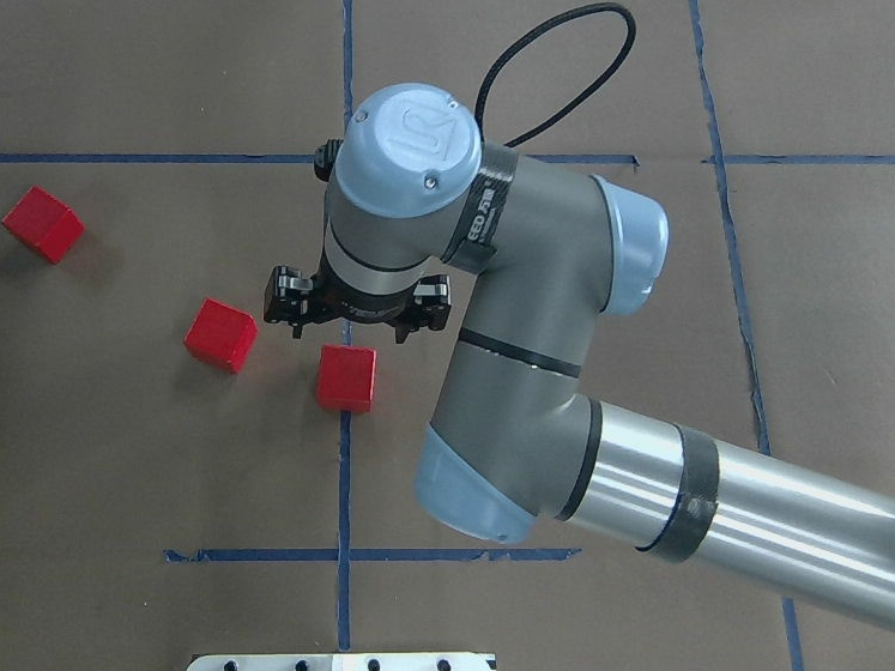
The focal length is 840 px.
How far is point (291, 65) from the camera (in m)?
0.937
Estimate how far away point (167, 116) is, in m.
0.917
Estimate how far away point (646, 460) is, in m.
0.468
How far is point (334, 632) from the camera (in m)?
0.733
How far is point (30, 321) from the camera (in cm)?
83.1
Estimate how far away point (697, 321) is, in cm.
83.8
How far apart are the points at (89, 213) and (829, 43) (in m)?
0.845
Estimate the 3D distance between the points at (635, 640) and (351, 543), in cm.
26.2
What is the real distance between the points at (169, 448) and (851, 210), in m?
0.740
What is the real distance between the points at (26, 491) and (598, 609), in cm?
52.7
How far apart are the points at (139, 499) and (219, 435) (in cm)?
9.1
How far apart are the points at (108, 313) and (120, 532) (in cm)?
21.0
